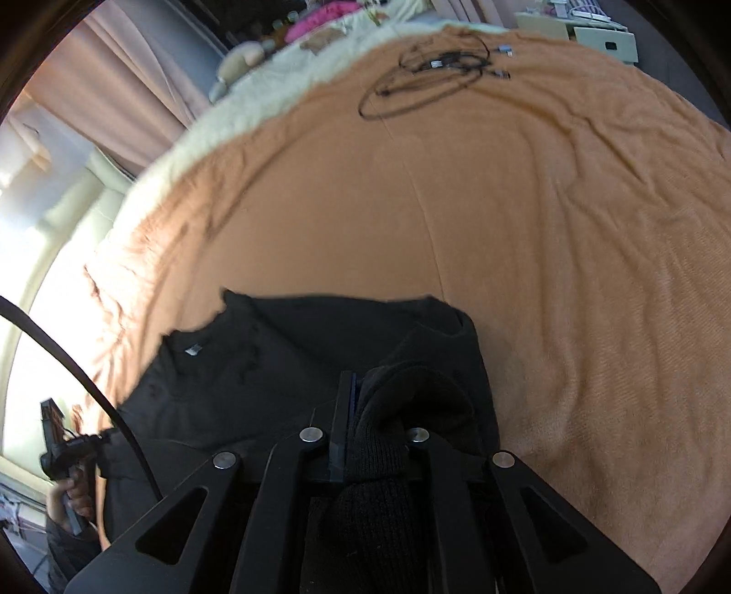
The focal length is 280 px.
in the picture how much farther away the point at column 344, row 175 is than the point at column 500, row 167
(in centimeters) Say it as you would aloud.
=> thirteen centimetres
The point at column 543, row 410 closer than 6 centimetres to the lens? Yes or no?
=> no
need distance the point at column 566, row 308 to the point at column 500, row 167
(in centimeters) Say it as you would aloud.
=> fourteen centimetres
What's the range from the camera to the point at column 568, row 465, in centimeters? Say it as you would aloud.
=> ten centimetres
Give me the depth of the point at column 555, row 149. (in centimeters) Say it as you would aloud.
=> eighteen centimetres
Estimate depth: the point at column 566, row 308. (in centimeters) Say it as you would aloud.
=> thirteen centimetres
Depth reading at the point at column 433, row 230, in centimeters? Say it as you would aloud.
=> twenty-one centimetres
